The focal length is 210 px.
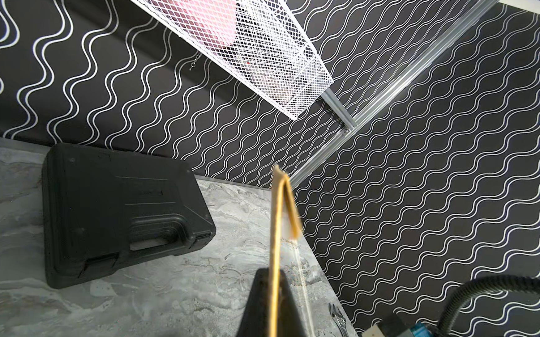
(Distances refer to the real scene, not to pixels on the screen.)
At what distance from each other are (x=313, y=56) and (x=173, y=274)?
43.6cm

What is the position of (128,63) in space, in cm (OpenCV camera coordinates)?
(-24.2, -16.9, 35.7)

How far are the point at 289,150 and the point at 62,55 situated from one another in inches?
23.92

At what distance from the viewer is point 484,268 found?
0.54 m

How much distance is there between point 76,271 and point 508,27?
111.8 centimetres

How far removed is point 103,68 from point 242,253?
44.7cm

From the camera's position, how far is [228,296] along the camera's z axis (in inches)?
16.64

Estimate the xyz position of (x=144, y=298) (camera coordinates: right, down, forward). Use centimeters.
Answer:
(-18.9, 18.4, 32.0)

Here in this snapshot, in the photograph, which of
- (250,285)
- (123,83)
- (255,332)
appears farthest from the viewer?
(250,285)

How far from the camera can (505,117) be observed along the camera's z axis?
0.56 metres

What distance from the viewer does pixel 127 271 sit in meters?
0.33

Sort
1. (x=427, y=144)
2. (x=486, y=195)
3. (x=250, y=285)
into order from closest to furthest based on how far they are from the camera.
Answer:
1. (x=250, y=285)
2. (x=486, y=195)
3. (x=427, y=144)

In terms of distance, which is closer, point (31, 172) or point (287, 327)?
point (287, 327)

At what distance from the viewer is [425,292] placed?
0.60 metres

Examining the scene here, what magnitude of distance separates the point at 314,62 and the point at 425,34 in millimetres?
548

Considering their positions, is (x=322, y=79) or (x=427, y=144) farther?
(x=427, y=144)

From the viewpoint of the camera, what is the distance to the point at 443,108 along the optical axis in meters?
0.66

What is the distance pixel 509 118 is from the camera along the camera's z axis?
555mm

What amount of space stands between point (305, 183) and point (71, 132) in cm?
76.7

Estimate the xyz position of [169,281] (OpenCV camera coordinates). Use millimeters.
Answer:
(-171, 180, 359)

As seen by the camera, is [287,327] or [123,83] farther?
[123,83]

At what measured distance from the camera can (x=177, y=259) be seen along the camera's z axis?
0.39 metres

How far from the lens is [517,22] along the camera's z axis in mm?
582
